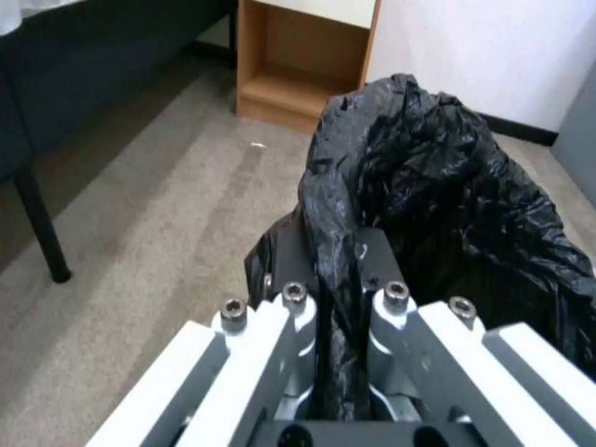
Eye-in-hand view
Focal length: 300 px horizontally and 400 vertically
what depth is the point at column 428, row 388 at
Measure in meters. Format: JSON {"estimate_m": 0.078}
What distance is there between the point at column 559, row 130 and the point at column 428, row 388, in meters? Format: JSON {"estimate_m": 1.546}
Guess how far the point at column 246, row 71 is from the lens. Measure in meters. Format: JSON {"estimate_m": 0.983}
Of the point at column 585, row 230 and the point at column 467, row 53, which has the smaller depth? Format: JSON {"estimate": "point at column 585, row 230"}
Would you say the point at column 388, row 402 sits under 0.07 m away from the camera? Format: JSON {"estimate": false}
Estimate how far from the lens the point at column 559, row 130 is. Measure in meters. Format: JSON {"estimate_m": 1.200}
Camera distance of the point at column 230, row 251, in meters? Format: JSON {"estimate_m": 0.635}
